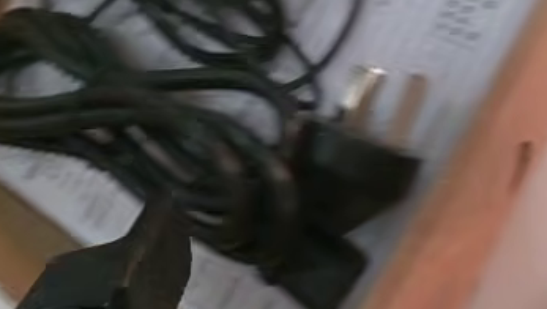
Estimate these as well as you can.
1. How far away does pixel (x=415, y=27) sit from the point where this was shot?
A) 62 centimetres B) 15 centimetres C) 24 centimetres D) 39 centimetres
C
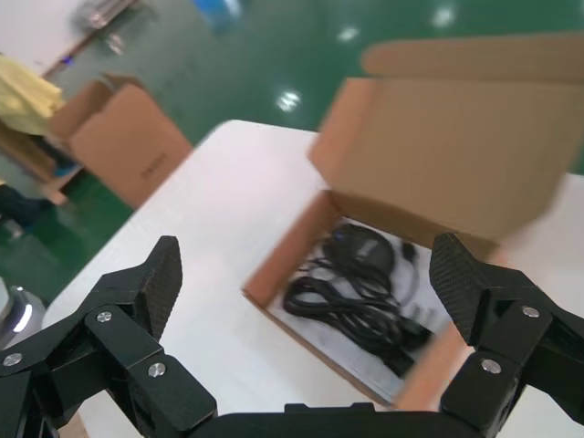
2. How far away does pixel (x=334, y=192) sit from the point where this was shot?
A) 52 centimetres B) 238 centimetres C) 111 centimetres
A
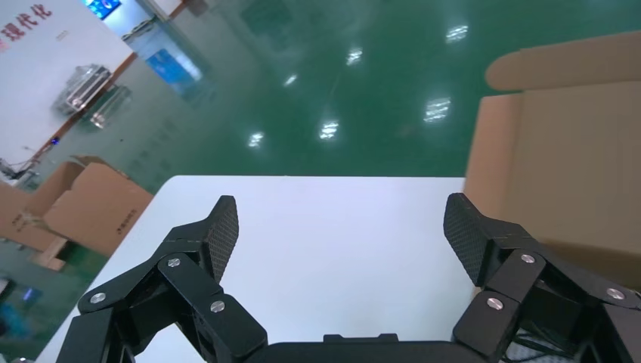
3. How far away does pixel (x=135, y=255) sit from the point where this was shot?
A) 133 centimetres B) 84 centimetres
B
